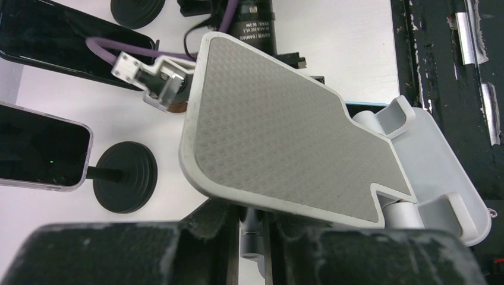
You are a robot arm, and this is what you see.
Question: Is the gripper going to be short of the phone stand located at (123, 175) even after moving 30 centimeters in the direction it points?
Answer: No.

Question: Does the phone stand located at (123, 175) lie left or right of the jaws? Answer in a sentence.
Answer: For the phone stand located at (123, 175), it's left.

